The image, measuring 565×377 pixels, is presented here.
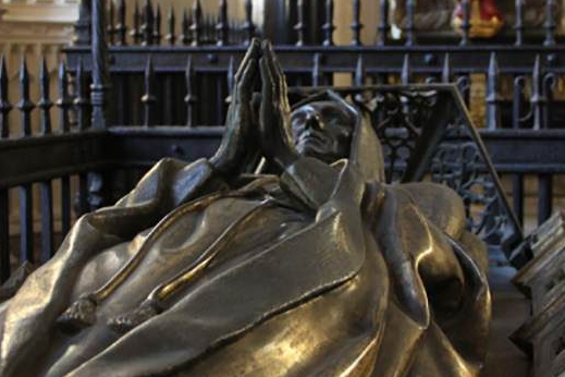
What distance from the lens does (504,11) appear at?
30.2ft

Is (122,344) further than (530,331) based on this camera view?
No

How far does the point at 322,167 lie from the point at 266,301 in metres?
0.56

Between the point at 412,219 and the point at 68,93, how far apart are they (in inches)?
99.6

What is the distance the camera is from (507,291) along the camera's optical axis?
2983 millimetres

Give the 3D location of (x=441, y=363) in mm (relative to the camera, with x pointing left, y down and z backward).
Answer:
(-281, 308, -1807)

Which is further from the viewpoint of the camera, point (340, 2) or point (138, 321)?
point (340, 2)

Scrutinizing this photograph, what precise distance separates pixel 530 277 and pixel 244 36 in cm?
608

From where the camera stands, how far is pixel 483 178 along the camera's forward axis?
358cm

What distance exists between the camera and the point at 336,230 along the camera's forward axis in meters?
1.80

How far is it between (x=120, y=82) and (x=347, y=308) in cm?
472

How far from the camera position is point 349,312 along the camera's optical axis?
167 cm

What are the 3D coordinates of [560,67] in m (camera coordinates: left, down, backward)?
(-1.48, -0.64, -5.32)

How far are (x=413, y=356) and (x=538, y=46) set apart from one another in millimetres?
3838

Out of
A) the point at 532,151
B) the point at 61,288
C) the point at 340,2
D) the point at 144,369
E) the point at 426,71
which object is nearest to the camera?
the point at 144,369

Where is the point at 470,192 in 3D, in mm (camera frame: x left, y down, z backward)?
(-700, 14, -3757)

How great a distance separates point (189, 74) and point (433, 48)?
1.53 meters

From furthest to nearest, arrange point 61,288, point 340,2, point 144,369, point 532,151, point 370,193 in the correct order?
point 340,2 → point 532,151 → point 370,193 → point 61,288 → point 144,369

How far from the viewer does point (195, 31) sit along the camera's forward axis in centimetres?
628

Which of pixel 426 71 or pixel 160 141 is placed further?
pixel 426 71

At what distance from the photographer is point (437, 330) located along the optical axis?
1882 millimetres

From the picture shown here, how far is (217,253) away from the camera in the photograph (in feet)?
5.96

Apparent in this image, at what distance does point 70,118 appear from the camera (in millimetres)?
4416
